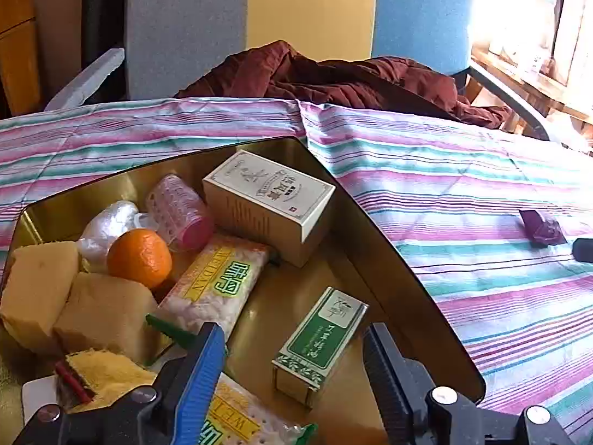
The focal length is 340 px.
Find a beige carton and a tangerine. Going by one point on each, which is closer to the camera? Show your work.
Beige carton: at (271, 198), depth ≈ 25.2 cm
Tangerine: at (140, 258), depth ≈ 22.0 cm
Comparison: 22.0 < 25.2
Answer: tangerine
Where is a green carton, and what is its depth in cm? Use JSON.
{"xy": [322, 345], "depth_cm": 18.9}
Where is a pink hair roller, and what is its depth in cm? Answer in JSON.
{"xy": [183, 214], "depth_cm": 26.3}
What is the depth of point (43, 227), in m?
0.255
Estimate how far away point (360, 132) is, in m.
0.437
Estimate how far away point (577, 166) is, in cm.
51.0
